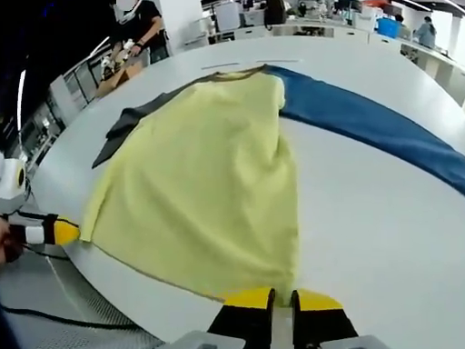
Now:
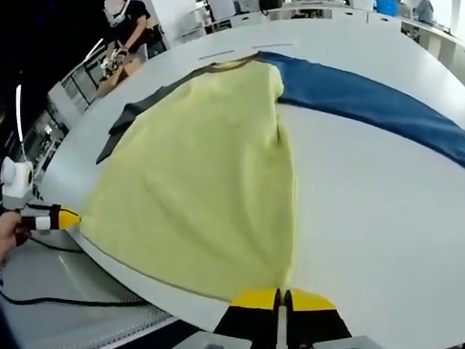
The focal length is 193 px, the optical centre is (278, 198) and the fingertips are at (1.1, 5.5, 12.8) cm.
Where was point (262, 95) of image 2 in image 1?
[266, 107]
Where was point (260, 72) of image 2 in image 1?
[265, 83]
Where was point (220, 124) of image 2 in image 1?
[223, 133]
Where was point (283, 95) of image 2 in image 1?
[284, 109]
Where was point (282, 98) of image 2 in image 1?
[283, 112]
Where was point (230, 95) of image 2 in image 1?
[234, 105]
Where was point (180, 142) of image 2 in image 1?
[182, 149]
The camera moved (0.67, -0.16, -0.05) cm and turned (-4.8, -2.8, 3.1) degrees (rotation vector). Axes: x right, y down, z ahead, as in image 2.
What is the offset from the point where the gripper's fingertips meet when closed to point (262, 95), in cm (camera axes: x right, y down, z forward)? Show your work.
In image 1: (266, 107)
Lens distortion: too large to triangulate
Depth: about 21.3 cm
Right of the camera: about -2.1 cm
Down from the camera: about -12.6 cm
From the fingertips = (right, down, depth) - fingertips = (-2.1, -12.6, 21.3) - (1.1, 5.5, 12.8) = (-3.2, -18.1, 8.5) cm
Between the fingers? no
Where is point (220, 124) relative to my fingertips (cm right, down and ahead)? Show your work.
In image 1: (223, 133)
Lens distortion: small
Corrected for the turn = (223, 133) rotated by (4.8, 2.8, -3.1) degrees = (228, 118)
Shift in x = 228 - 220 = 8 px, too small to triangulate
Depth: about 21.0 cm
Right of the camera: about -7.0 cm
Down from the camera: about -8.8 cm
From the fingertips = (right, down, depth) - fingertips = (-7.0, -8.8, 21.0) - (1.1, 5.5, 12.8) = (-8.1, -14.3, 8.2) cm
Between the fingers? no
